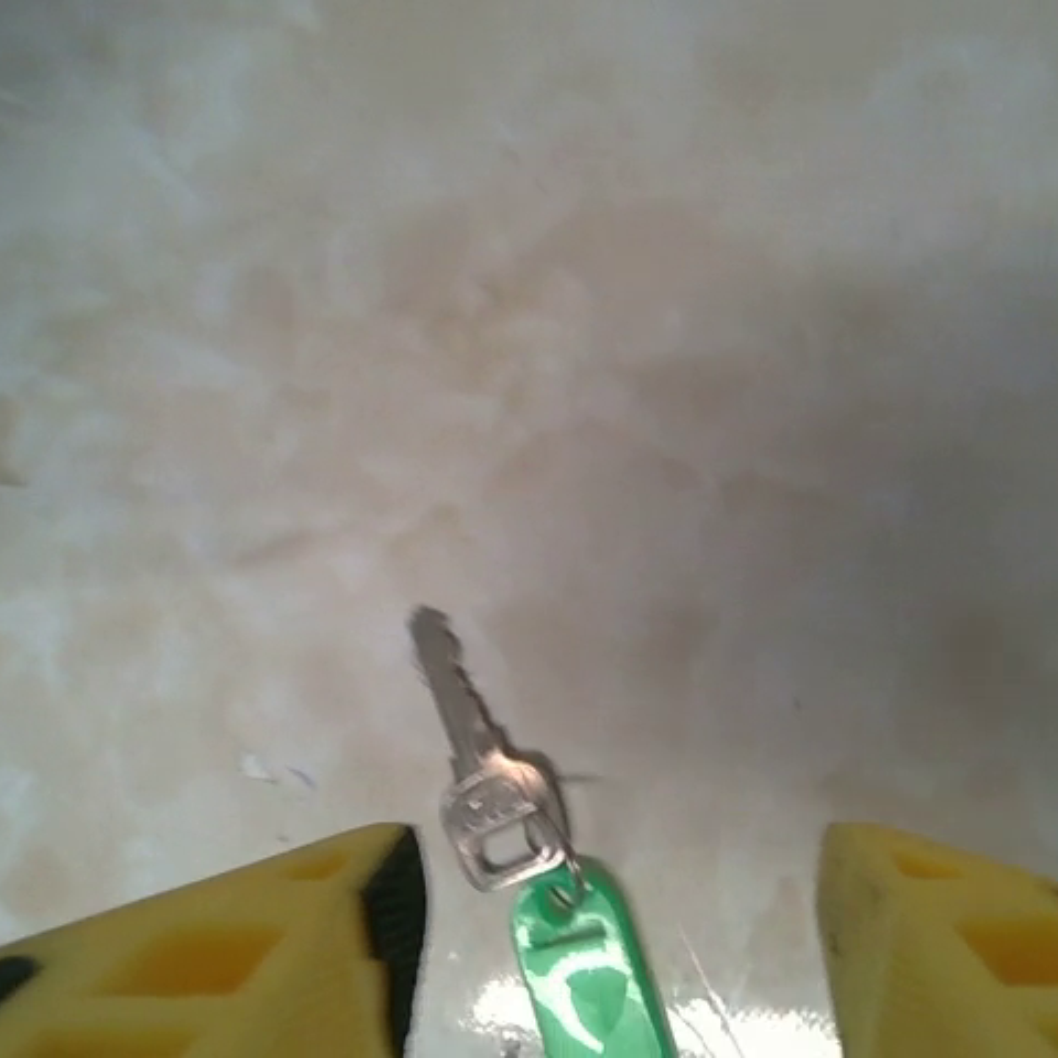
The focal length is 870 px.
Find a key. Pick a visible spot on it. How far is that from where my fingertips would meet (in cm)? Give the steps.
Where the fingertips would meet: pixel (621, 865), depth ≈ 9.3 cm
Key: pixel (499, 794), depth ≈ 15.6 cm
Ahead = object depth - fingertip depth = 15.6 - 9.3 = 6.3 cm
Right of the fingertips ≈ -2.2 cm
Down from the fingertips ≈ 1.1 cm
Total distance = √(ahead² + right² + down²) = √(6.3² + (-2.2)² + 1.1²) = 6.8 cm
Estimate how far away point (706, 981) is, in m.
0.139
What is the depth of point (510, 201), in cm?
16.4
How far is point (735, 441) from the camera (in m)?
0.143
